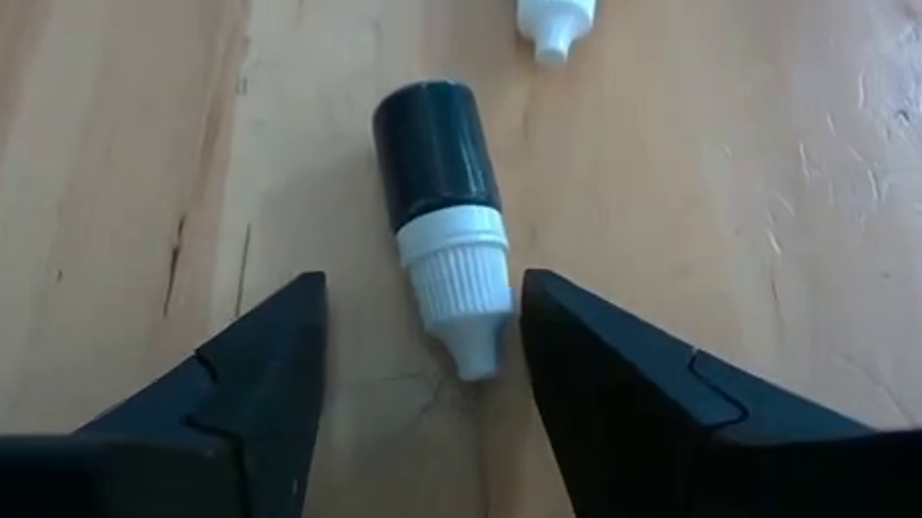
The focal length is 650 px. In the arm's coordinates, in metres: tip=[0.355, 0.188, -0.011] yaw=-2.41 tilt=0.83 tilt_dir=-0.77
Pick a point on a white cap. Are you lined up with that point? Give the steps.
White cap: at (457, 263)
Going straight down, the gripper lands at: (439, 306)
Offset right in the image ≈ 0.003 m
Offset up in the image ≈ 0.003 m
Image right, in the arm's axes = (cos(yaw), sin(yaw)) = (cos(-2.41), sin(-2.41)) = (-0.744, -0.668)
Image up, in the arm's axes = (-sin(yaw), cos(yaw)) = (0.668, -0.744)
Move = offset right × image right + offset up × image up = 0.003 × (-0.744, -0.668) + 0.003 × (0.668, -0.744) = (0.000, -0.004) m
Target = tip + move = (0.355, 0.188) + (0.000, -0.004) = (0.355, 0.184) m
Distance to move = √(0.000² + (-0.004)²) = 0.004 m
Lined up (within 0.02 m)? 0.004 < 0.02, so yes
